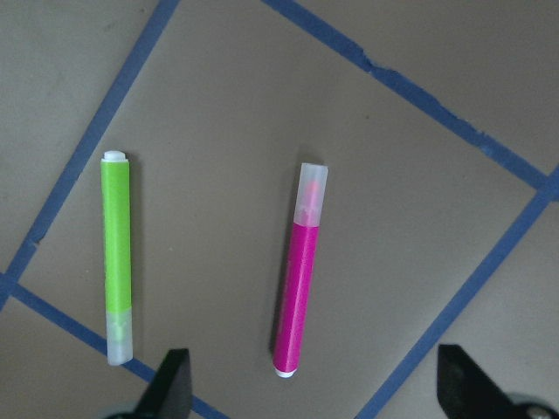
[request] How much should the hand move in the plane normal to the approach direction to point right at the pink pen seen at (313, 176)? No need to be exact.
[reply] 1 cm right, then 7 cm up.
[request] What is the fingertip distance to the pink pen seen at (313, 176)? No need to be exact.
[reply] 10 cm.
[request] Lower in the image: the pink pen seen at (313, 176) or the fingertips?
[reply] The fingertips.
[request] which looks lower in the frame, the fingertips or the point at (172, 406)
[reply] The point at (172, 406).
